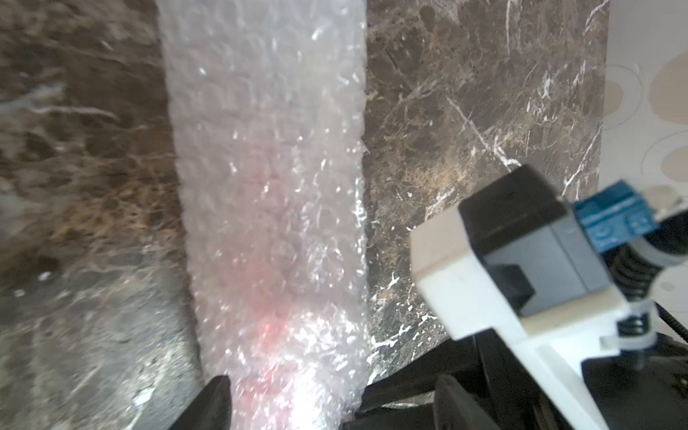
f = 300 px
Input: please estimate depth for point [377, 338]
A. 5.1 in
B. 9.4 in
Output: B. 9.4 in
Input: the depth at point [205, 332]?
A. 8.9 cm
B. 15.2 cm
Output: B. 15.2 cm
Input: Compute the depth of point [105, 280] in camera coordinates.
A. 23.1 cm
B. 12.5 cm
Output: B. 12.5 cm
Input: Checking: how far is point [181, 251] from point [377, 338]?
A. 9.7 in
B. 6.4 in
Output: B. 6.4 in
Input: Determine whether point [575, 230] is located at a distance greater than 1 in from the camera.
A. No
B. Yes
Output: B. Yes
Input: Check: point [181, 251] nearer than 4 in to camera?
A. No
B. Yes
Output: A. No
